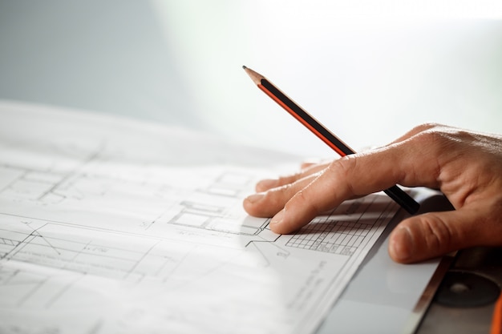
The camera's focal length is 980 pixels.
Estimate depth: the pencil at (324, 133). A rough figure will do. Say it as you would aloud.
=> Fifty-nine centimetres.
